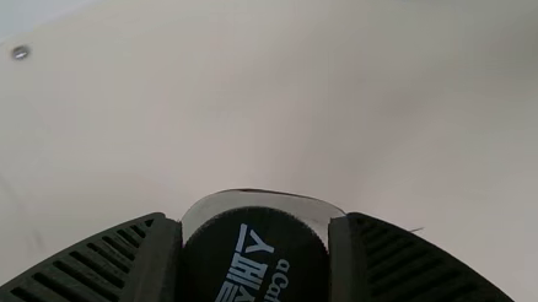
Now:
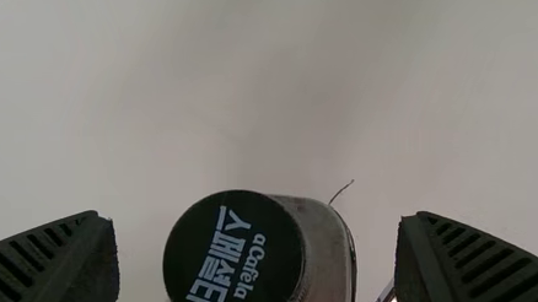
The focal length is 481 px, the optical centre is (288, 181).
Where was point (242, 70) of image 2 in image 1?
[369, 103]
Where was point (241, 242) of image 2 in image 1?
moved
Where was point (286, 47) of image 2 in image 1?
[411, 99]
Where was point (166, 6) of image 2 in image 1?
[328, 27]
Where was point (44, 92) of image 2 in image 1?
[207, 55]
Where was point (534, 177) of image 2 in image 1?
out of view
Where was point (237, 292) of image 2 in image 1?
moved
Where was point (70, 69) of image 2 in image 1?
[234, 45]
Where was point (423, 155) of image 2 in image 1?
[486, 231]
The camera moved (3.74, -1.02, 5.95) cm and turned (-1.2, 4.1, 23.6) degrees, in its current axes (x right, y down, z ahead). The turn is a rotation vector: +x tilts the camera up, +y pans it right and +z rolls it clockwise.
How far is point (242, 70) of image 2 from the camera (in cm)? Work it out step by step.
Same point in image 1: (369, 103)
Lens distortion: small
Corrected for the turn = (369, 103) rotated by (1.2, -4.1, -23.6) degrees = (295, 75)
Parallax in x = 295 - 242 = 53 px
Pixels from centre = 295 - 288 = 7 px
Depth = (focal length * move right - pixels from centre * move ahead) / parallax = (481 * 3.74 - 7 * 5.95) / 53 = (1798.94 - 41.65) / 53 = 1757.29 / 53 = 33.2 cm
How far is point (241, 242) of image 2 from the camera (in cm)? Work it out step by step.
Same point in image 1: it moved, so can't triangulate
Depth by eye ≈ 12.5 cm
